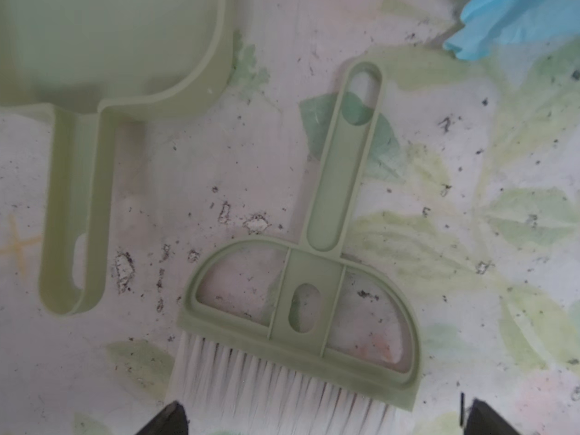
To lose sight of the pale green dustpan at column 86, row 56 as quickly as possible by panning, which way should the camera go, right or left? right
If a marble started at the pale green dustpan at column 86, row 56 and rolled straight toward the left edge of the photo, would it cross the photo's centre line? no
